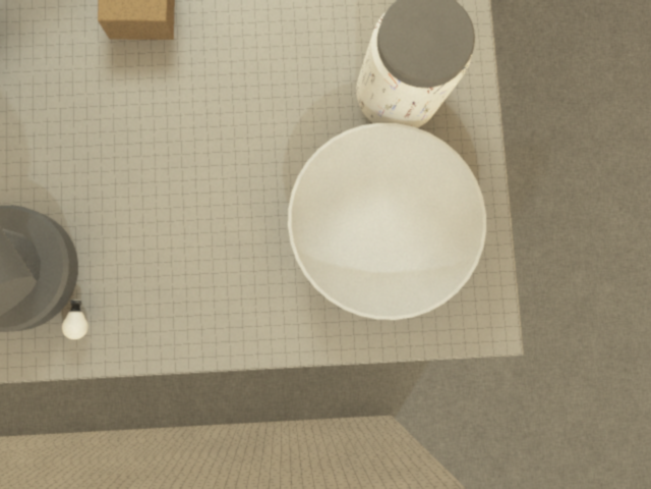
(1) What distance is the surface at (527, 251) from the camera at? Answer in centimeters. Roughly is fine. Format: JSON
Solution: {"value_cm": 155}
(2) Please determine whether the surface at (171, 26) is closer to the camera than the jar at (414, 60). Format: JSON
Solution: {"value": false}
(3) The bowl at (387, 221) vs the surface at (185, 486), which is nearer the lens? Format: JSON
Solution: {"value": "bowl at (387, 221)"}
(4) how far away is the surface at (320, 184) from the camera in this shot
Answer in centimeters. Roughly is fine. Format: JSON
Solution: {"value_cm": 60}
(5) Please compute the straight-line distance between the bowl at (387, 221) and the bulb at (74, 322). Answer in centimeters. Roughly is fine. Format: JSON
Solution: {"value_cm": 32}
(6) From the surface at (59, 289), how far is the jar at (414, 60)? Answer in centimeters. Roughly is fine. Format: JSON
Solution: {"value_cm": 38}
